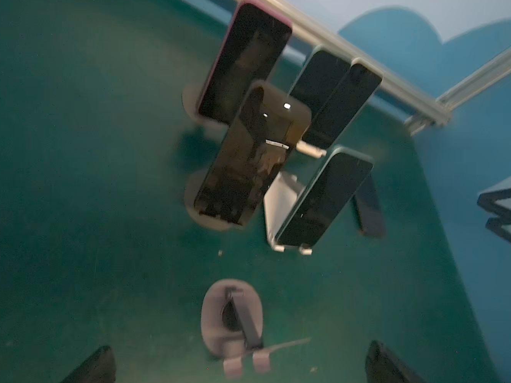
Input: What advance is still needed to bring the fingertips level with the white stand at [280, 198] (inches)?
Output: 11.7 inches
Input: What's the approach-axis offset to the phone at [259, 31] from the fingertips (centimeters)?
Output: 27.9 centimeters
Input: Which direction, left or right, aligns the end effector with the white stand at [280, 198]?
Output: Right
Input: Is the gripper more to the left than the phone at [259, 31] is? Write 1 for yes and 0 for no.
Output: 1
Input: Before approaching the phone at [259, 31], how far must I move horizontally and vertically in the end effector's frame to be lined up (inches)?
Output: 1.0 inches right, then 4.9 inches up
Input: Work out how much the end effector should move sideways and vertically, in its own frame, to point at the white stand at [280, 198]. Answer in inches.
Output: 2.6 inches right, then 3.0 inches down
